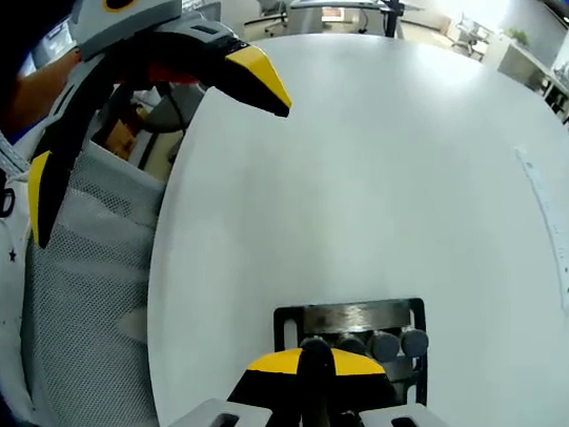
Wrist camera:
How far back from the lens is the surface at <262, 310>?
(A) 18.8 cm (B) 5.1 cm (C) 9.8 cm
A
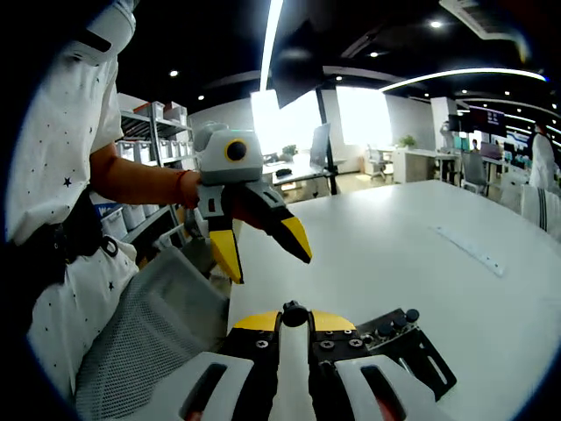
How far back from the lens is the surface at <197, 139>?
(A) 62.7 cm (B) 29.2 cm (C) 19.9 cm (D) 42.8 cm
C
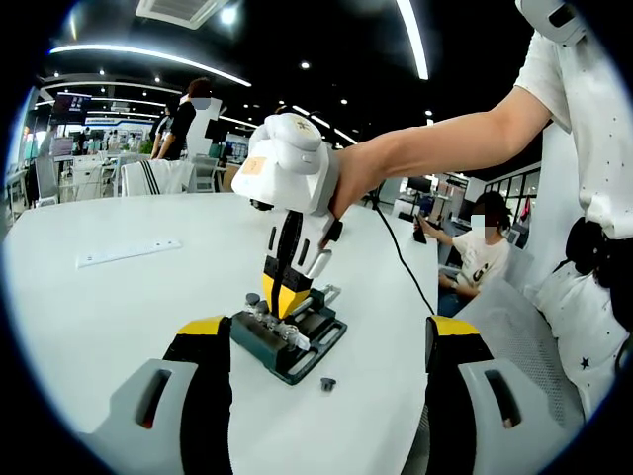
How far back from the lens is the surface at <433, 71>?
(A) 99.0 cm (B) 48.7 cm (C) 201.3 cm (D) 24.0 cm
C
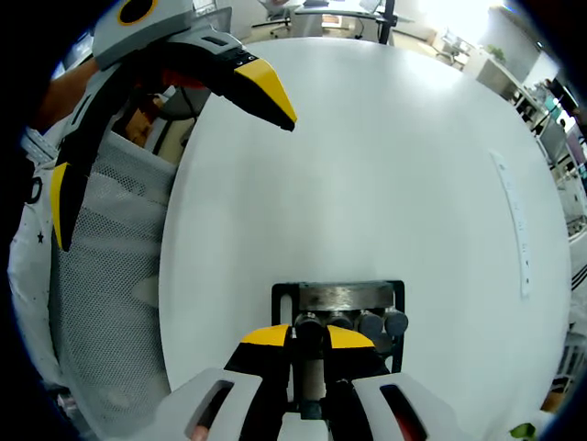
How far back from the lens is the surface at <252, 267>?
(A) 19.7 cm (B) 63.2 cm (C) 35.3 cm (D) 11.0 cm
A
